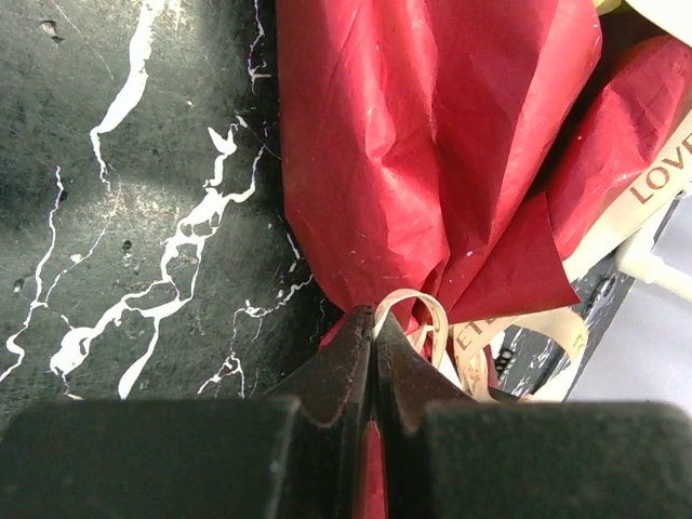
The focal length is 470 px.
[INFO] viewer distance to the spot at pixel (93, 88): 6 inches
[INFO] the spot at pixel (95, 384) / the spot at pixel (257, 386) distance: 3 inches
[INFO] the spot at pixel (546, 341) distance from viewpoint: 21 inches
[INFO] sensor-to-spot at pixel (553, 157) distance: 7 inches
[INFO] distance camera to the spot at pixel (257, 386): 10 inches
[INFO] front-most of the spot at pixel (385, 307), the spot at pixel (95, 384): The spot at pixel (385, 307)
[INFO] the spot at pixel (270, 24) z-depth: 7 inches
